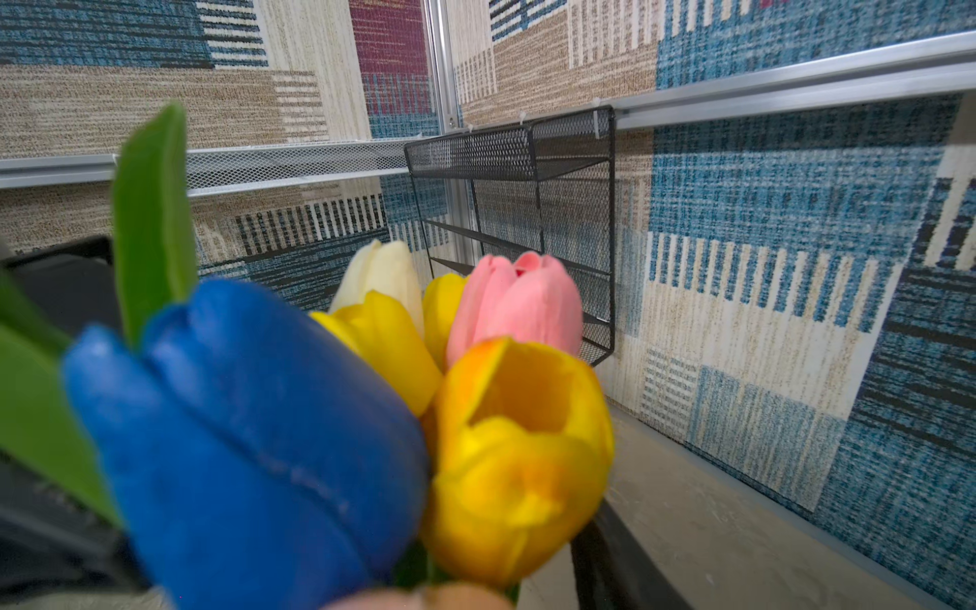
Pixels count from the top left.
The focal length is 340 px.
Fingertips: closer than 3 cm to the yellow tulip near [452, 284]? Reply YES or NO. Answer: NO
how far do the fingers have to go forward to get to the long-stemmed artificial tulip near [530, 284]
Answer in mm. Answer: approx. 20 mm
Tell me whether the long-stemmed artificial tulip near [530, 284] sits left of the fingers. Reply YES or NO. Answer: NO
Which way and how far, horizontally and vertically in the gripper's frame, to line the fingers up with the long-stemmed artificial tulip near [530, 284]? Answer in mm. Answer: 14 mm right; 51 mm up
